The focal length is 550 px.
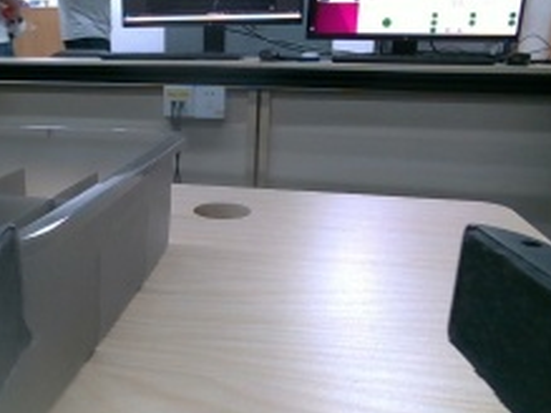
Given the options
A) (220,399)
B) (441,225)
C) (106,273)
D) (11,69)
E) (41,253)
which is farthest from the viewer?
(11,69)

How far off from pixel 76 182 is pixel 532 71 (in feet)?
3.273

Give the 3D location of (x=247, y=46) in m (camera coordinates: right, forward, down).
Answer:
(-0.098, 1.857, -0.536)

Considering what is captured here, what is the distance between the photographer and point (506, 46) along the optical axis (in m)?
1.771

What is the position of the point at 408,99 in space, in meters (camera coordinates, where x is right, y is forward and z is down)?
(0.286, 1.265, -0.234)

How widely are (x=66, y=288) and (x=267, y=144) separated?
46.05 inches

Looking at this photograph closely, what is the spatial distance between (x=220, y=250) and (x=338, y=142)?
976mm

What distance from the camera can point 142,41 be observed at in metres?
2.403

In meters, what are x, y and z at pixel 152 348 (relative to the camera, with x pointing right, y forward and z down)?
(-0.058, 0.249, 0.067)

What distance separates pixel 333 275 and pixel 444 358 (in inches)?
3.84

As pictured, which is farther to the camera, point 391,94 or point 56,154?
point 391,94

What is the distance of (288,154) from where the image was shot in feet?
4.435

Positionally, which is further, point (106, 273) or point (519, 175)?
point (519, 175)

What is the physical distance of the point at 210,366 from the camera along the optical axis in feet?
0.787

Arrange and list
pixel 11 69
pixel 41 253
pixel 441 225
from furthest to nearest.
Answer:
pixel 11 69 → pixel 441 225 → pixel 41 253

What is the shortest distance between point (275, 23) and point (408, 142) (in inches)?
26.74

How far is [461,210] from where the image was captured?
0.503 meters

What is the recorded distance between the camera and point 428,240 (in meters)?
0.421

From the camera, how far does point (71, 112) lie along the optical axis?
1.444 m

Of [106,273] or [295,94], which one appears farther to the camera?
[295,94]

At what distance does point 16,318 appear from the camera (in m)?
0.092

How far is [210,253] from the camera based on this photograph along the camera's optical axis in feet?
1.215

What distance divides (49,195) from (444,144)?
105.0 cm
